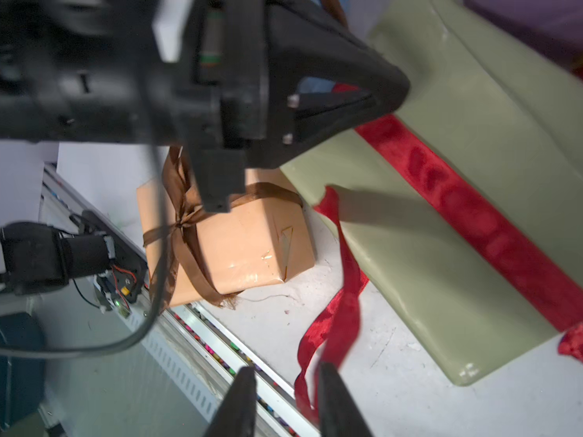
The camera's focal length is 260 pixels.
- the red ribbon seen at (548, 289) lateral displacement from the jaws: right: 4.9 inches
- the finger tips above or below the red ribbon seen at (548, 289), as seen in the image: below
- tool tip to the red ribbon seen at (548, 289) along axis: 1.5 inches
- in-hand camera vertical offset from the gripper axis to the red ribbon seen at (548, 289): up: 0.3 inches
